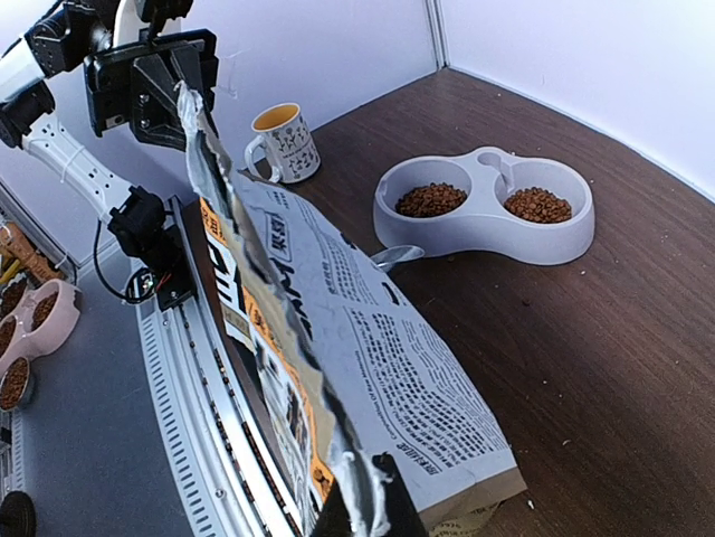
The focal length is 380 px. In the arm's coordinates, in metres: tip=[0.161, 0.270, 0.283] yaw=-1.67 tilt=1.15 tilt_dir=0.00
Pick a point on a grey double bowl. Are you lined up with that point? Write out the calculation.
Grey double bowl: at (486, 241)
Going straight down, the gripper lands at: (369, 469)
Gap right in the image ≈ 0.100 m
Gap up in the image ≈ 0.301 m
Image right, in the arm's axes = (cos(yaw), sin(yaw)) = (cos(-1.67), sin(-1.67)) = (-0.099, -0.995)
Image up, in the arm's axes = (-sin(yaw), cos(yaw)) = (0.995, -0.099)
Move = gap right × image right + gap up × image up = 0.100 × (-0.099, -0.995) + 0.301 × (0.995, -0.099) = (0.290, -0.129) m
Goal = tip + move = (0.161, 0.270) + (0.290, -0.129) = (0.451, 0.141) m
Length of the move = √(0.290² + (-0.129)²) = 0.317 m
Lined up (within 0.02 m)? 0.317 ≥ 0.02, so no
